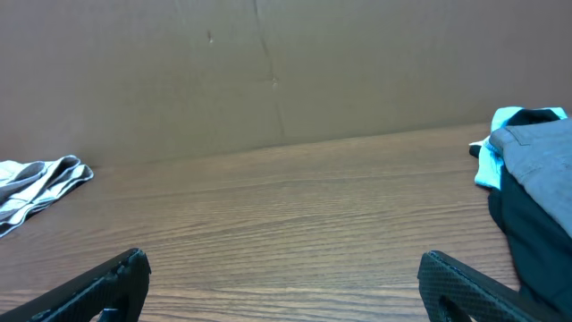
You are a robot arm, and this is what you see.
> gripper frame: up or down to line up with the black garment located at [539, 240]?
down
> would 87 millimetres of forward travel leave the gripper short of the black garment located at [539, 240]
yes
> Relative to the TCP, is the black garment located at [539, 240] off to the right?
yes
